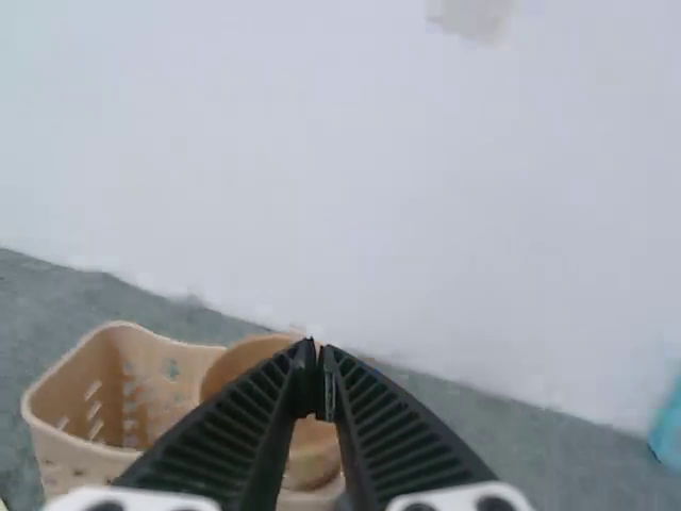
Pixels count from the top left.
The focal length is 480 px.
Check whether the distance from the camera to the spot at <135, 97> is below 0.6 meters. Yes.
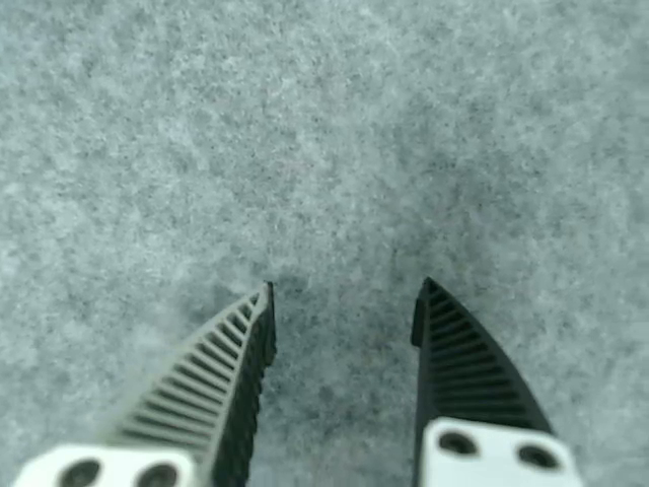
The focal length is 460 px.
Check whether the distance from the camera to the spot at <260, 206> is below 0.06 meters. No.
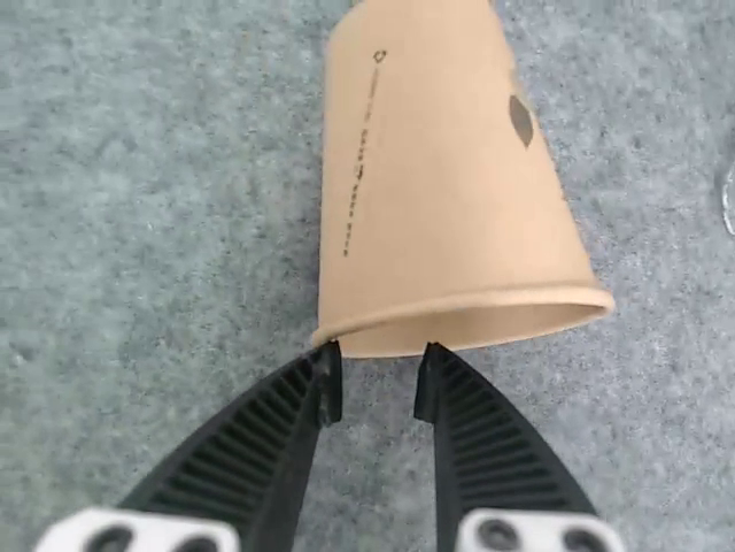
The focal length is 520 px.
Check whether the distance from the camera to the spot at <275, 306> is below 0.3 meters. Yes.
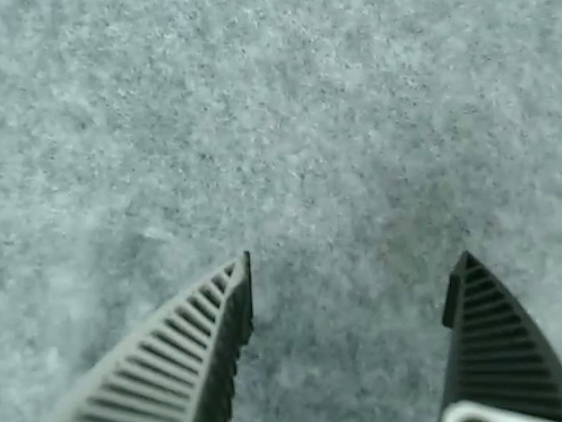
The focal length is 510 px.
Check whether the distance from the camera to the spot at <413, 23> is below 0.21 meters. Yes.
